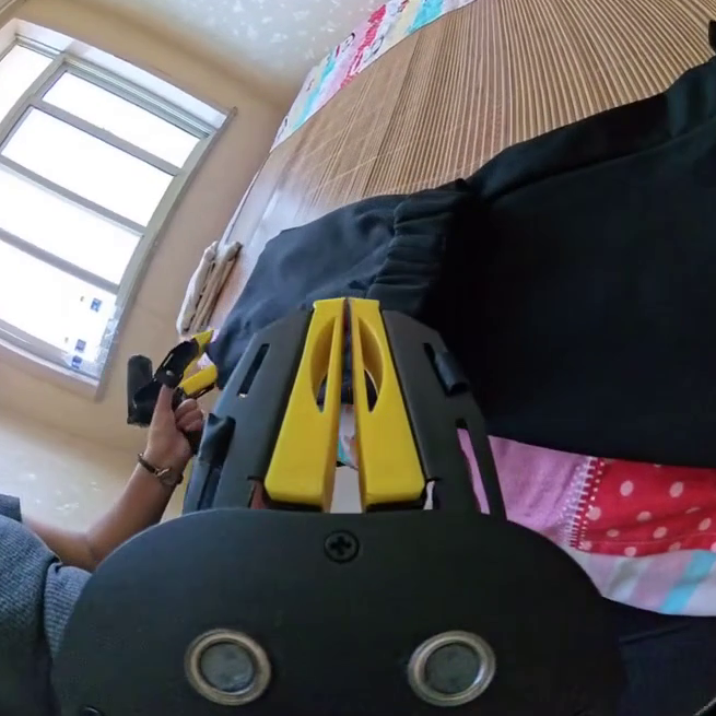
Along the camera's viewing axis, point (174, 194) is 148.4 centimeters out.
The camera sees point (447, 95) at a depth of 34.6 centimeters.
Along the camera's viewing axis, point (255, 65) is 135.5 centimeters out.
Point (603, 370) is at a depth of 14.4 centimeters.
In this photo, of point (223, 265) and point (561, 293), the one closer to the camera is point (561, 293).
